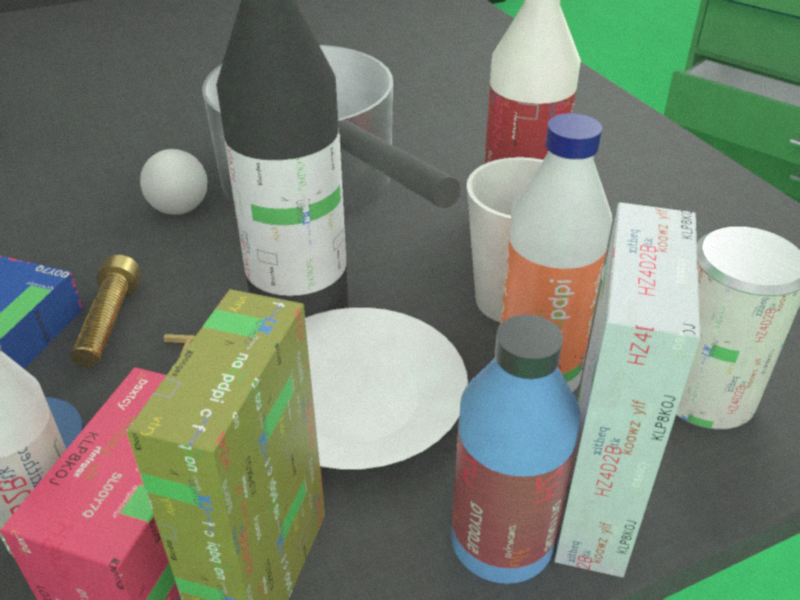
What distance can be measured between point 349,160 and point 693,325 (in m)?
0.417

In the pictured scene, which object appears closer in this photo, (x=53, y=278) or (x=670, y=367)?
(x=670, y=367)

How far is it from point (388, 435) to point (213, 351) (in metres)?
0.200

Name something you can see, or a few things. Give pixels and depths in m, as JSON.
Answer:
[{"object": "can", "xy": [739, 323], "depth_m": 0.470}, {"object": "box", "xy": [630, 383], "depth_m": 0.358}]

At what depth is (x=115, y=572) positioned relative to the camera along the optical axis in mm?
375

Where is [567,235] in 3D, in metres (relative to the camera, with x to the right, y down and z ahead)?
(0.097, -0.037, 0.465)

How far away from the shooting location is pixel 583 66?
38.39 inches

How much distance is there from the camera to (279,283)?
0.572 metres

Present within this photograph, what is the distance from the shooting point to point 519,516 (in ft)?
1.335

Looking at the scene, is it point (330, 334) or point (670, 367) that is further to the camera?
point (330, 334)

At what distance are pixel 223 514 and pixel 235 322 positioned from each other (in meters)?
0.084

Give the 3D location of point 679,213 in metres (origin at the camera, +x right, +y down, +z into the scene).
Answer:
(0.140, -0.043, 0.403)

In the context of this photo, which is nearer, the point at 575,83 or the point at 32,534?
the point at 32,534

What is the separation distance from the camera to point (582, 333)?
0.522 m

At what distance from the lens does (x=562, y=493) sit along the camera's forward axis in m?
0.416

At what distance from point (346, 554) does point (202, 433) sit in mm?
181

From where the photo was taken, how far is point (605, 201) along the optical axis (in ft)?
1.559

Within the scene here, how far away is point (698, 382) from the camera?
0.510 meters
